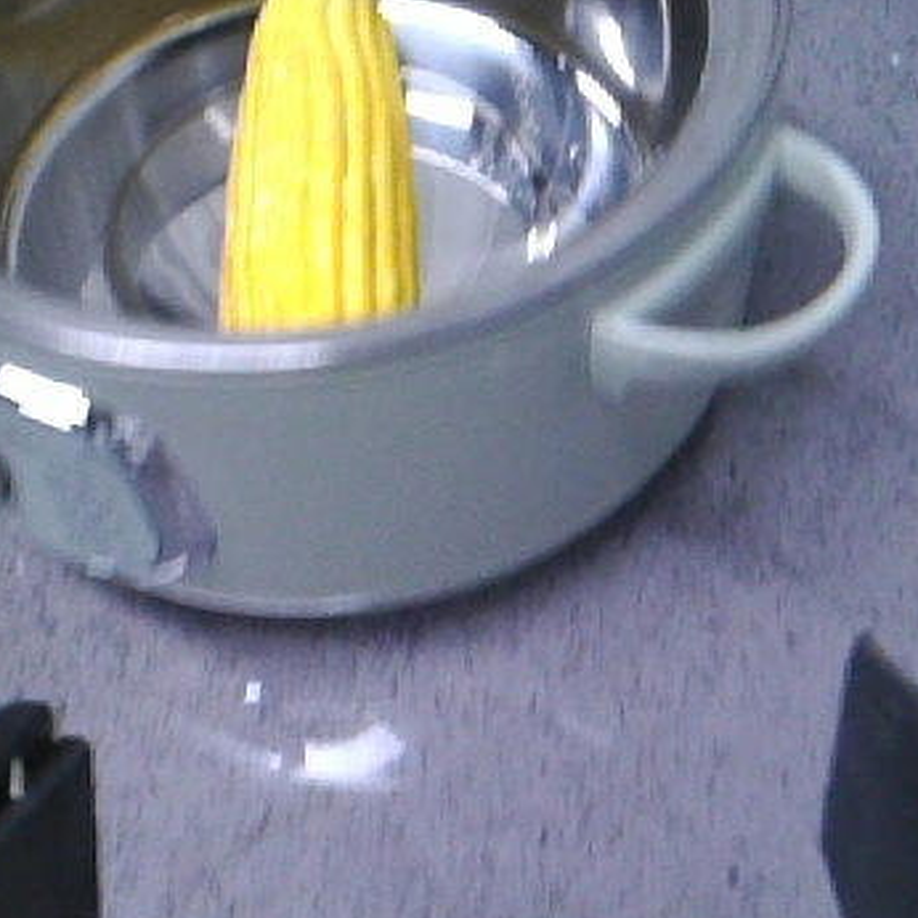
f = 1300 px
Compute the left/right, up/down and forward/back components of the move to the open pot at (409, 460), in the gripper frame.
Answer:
Left: 0.008 m, down: 0.034 m, forward: 0.161 m.
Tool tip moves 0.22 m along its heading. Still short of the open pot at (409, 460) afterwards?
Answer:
No.
